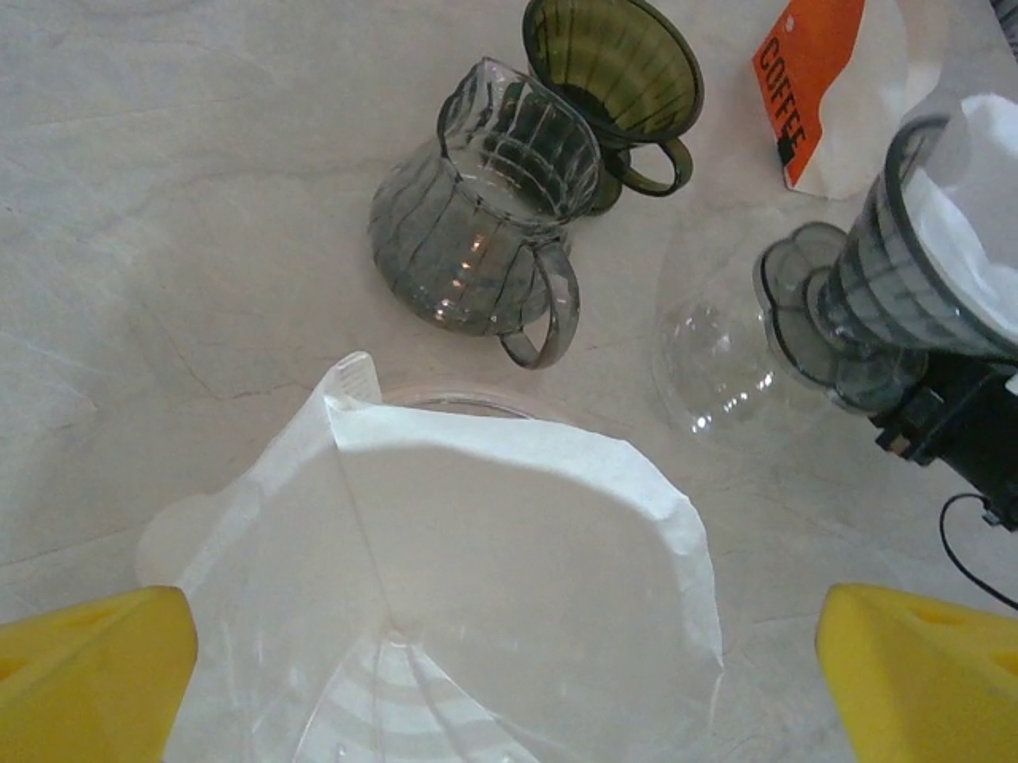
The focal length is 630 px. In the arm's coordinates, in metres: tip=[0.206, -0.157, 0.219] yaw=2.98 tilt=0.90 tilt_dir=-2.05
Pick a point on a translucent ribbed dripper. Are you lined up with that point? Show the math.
Translucent ribbed dripper: pixel (392, 708)
Spot straight below the gripper: (379, 627)
Error right in the image ≈ 0.002 m
Error up in the image ≈ -0.020 m
Image right, in the arm's axes = (cos(yaw), sin(yaw)) = (cos(2.98), sin(2.98)) = (-0.987, 0.161)
Image up, in the arm's axes = (-sin(yaw), cos(yaw)) = (-0.161, -0.987)
Move = error right × image right + error up × image up = 0.002 × (-0.987, 0.161) + (-0.020) × (-0.161, -0.987) = (0.001, 0.020) m
Target = tip + move = (0.206, -0.157) + (0.001, 0.020) = (0.207, -0.137) m
Distance to move = √(0.001² + 0.020²) = 0.02002 m
Lined up (within 0.02 m)? 0.02002 ≥ 0.02, so no
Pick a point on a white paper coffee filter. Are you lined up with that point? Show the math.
White paper coffee filter: pixel (511, 539)
Spot straight below the gripper: (379, 627)
Error right in the image ≈ 0.023 m
Error up in the image ≈ 0.020 m
Image right, in the arm's axes = (cos(yaw), sin(yaw)) = (cos(2.98), sin(2.98)) = (-0.987, 0.161)
Image up, in the arm's axes = (-sin(yaw), cos(yaw)) = (-0.161, -0.987)
Move = error right × image right + error up × image up = 0.023 × (-0.987, 0.161) + 0.020 × (-0.161, -0.987) = (-0.026, -0.016) m
Target = tip + move = (0.206, -0.157) + (-0.026, -0.016) = (0.180, -0.173) m
Distance to move = √((-0.026)² + (-0.016)²) = 0.031 m
Lined up (within 0.02 m)? 0.031 ≥ 0.02, so no
